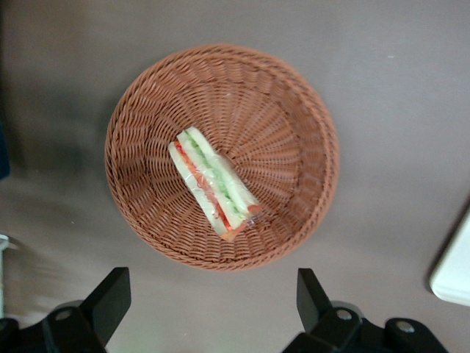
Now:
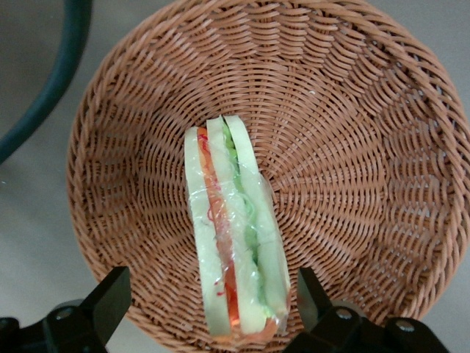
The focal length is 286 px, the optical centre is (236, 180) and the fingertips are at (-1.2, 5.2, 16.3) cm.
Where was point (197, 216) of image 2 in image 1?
[192, 189]
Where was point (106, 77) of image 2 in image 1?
[119, 119]
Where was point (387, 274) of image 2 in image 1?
[302, 203]
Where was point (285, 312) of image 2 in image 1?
[248, 213]
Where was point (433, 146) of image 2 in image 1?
[315, 130]
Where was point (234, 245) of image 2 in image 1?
[215, 194]
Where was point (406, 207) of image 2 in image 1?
[309, 163]
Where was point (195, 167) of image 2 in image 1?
[181, 164]
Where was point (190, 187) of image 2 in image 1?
[183, 175]
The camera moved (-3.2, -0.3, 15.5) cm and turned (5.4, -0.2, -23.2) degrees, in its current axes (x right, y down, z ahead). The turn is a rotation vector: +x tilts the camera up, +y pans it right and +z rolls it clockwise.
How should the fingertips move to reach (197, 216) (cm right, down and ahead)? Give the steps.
Match in image 1: (192, 189)
Lens distortion: small
Without the rotation = (192, 189) rotated by (-5.4, 0.2, 23.2) degrees = (187, 197)
Shift in y = 197 - 216 = -19 px
Pixels from centre = 197 - 180 = 17 px
Depth = (focal length * move down - pixels from centre * move ahead) / shift = (286 * (-0.3) - 17 * 15.5) / (-19) = (-85.8 - 263.5) / (-19) = -349.3 / (-19) = 18.4 cm
Right of the camera = (x - centre x) * depth / focal length = (197 - 236) * 18.4 / 286 = -2.5 cm
Down from the camera = (y - centre y) * depth / focal length = (216 - 180) * 18.4 / 286 = 2.3 cm
From the fingertips = (right, down, depth) - fingertips = (-2.5, 2.3, 18.4) - (-1.2, 5.2, 16.3) = (-1.3, -2.9, 2.1) cm
Between the fingers? no
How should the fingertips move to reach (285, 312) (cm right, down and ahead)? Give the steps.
Match in image 1: (248, 213)
Lens distortion: small
Without the rotation = (248, 213) rotated by (-5.4, 0.2, 23.2) degrees = (230, 242)
Shift in y = 242 - 312 = -70 px
Pixels from centre = 242 - 180 = 62 px
Depth = (focal length * move down - pixels from centre * move ahead) / shift = (286 * (-0.3) - 62 * 15.5) / (-70) = (-85.8 - 961) / (-70) = -1046.8 / (-70) = 15.0 cm
Right of the camera = (x - centre x) * depth / focal length = (285 - 236) * 15.0 / 286 = 2.6 cm
Down from the camera = (y - centre y) * depth / focal length = (312 - 180) * 15.0 / 286 = 6.9 cm
From the fingertips = (right, down, depth) - fingertips = (2.6, 6.9, 15.0) - (-1.2, 5.2, 16.3) = (3.8, 1.7, -1.3) cm
Between the fingers? maybe
